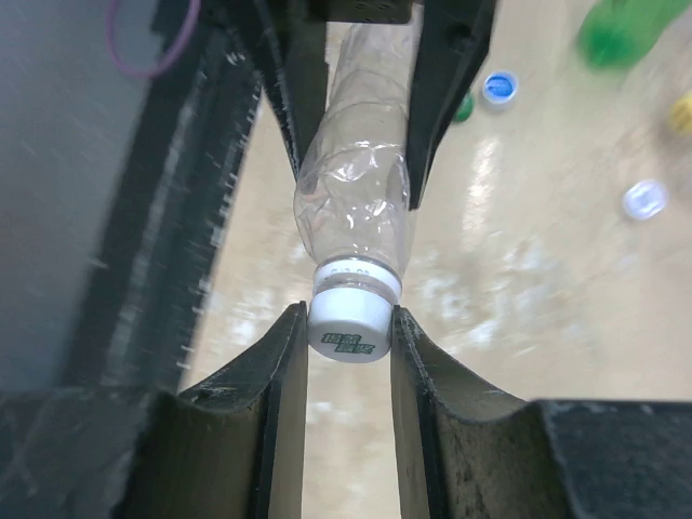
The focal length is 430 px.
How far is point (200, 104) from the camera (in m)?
0.403
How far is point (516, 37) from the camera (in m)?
0.394
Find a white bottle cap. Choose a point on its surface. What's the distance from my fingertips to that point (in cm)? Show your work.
Where the fingertips would meet: pixel (350, 317), depth ≈ 14.9 cm
White bottle cap: pixel (644, 199), depth ≈ 34.9 cm
Forward = object depth - fingertip depth = 34.9 - 14.9 = 20.0 cm
Right of the fingertips ≈ 24.2 cm
Down from the fingertips ≈ -7.3 cm
Total distance = √(forward² + right² + down²) = √(20.0² + 24.2² + (-7.3)²) = 32.2 cm
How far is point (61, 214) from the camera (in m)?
0.394
